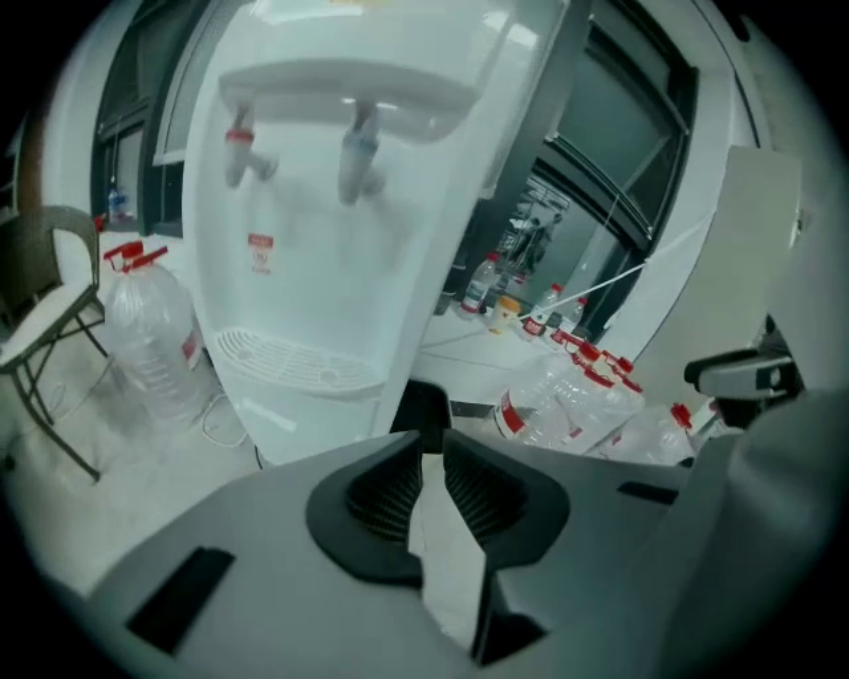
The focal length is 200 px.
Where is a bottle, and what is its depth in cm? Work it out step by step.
Position in the image: (484, 276)
Edges: (462, 317), (497, 255)
Apparent size = √((497 − 462)² + (317 − 255)²) = 71 px
Physical size ≈ 22.5 cm
Distance from the camera = focal length × physical size ÷ apparent size = 200 × 22.5 ÷ 71 = 63.4 cm
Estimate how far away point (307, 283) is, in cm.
19.4
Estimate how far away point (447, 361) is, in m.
0.611
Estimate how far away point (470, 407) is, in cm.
72.0
